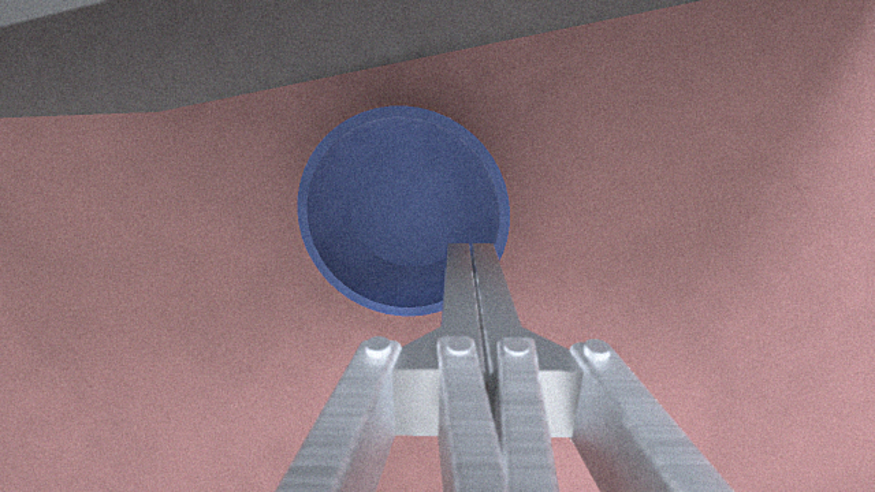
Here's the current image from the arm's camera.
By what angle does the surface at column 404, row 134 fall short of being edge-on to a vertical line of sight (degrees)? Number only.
43
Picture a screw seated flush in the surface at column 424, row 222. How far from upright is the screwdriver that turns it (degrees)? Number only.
0
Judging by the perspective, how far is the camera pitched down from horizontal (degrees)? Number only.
72
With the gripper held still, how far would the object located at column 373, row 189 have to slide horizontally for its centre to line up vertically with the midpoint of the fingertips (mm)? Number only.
28
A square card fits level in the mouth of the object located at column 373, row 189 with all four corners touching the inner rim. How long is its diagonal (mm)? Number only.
74
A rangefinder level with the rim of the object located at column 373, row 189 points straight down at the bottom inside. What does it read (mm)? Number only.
20
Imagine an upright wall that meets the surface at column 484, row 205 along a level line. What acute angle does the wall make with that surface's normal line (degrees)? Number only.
51
